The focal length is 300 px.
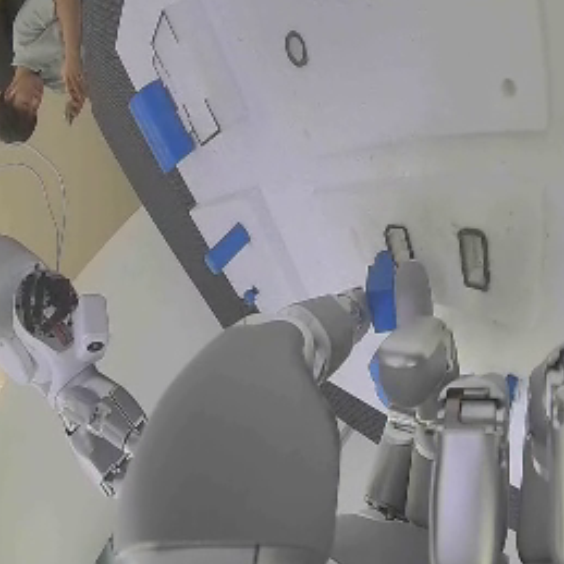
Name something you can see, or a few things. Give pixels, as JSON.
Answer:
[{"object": "small blue peg", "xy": [384, 290]}]

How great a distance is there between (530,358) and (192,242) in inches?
18.60

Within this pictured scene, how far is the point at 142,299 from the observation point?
146.2 centimetres

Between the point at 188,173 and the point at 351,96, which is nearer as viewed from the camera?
the point at 351,96

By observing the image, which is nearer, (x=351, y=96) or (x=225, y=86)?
(x=351, y=96)

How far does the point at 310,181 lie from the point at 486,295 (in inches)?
4.03

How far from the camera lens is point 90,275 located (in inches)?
50.66

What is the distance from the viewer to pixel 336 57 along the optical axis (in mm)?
101

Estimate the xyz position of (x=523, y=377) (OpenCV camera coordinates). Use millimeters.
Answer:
(121, 35, 112)

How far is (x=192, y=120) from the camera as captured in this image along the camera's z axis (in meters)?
0.193

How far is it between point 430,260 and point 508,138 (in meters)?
0.057

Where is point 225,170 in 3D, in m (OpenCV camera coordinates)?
(-0.047, -0.072, 0.241)

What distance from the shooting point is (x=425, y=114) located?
0.086m

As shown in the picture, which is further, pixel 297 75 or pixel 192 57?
pixel 192 57

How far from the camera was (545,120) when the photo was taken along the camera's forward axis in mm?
56

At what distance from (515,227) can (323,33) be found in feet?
0.291

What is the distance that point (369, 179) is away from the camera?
127 mm

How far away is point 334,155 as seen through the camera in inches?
5.37
